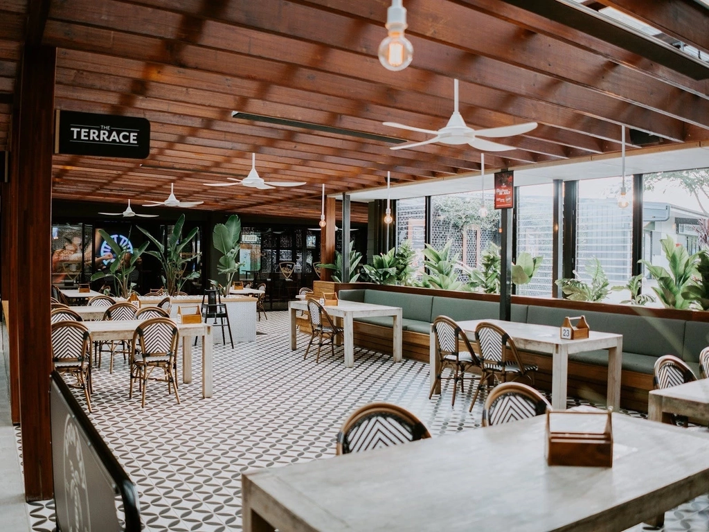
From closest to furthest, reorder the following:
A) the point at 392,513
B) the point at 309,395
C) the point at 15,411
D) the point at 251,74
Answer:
the point at 392,513 < the point at 251,74 < the point at 15,411 < the point at 309,395

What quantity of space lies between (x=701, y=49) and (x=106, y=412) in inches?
235

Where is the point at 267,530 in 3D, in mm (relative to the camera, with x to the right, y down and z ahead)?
(-314, 954, 2105)

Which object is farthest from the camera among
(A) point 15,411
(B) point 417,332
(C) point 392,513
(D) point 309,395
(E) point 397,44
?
(B) point 417,332

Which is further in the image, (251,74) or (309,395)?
(309,395)

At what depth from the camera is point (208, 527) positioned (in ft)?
11.2

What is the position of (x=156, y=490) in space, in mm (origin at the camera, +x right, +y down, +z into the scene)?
(-1336, 1514, 3939)

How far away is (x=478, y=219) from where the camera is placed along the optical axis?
12492mm

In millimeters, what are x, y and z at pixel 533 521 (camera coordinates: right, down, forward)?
(545, 776, 1773)

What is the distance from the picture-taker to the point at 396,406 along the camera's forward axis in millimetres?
2799

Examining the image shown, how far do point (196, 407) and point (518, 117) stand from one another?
14.6 ft

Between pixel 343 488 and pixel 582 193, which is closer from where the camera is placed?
pixel 343 488

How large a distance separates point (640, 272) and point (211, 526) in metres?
7.93

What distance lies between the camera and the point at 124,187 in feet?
36.4

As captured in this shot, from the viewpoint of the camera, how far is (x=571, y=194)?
395 inches

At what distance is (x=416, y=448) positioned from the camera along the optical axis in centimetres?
246

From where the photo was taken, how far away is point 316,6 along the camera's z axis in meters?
3.05

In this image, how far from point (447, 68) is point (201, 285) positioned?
536 inches

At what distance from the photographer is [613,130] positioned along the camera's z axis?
6.59 metres

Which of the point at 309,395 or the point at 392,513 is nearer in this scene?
the point at 392,513

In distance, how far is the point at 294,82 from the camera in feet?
14.9

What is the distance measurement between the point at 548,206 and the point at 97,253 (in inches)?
442

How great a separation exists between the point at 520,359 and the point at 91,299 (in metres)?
7.00
